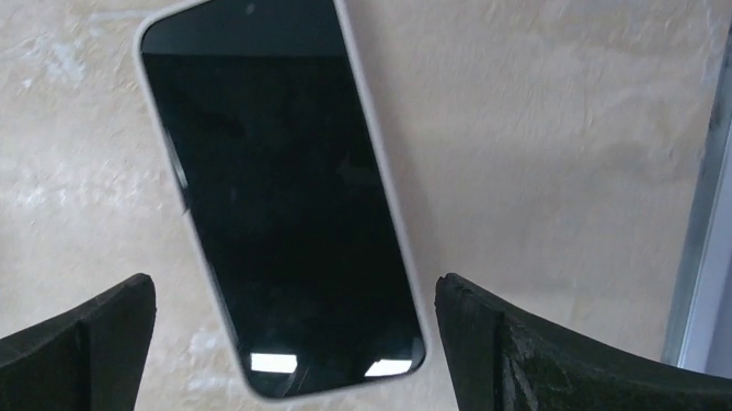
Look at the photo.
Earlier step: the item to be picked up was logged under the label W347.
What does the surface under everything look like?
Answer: It is a beige, worn-looking surface with pale scuffs and marks.
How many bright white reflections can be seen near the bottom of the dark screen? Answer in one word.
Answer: Two
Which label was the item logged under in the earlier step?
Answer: W347
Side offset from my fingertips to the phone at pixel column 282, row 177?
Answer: 0.005 meters left.
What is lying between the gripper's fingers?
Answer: A phone with a dark screen
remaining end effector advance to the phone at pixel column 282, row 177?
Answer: 0.041 meters.
